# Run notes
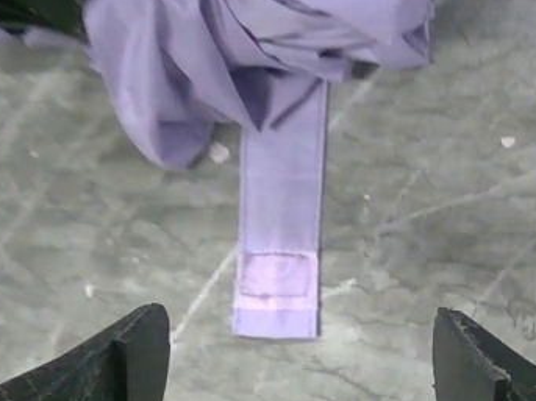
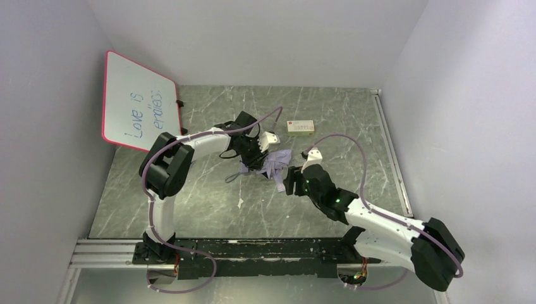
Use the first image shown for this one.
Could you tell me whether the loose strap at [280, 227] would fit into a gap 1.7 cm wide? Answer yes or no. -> no
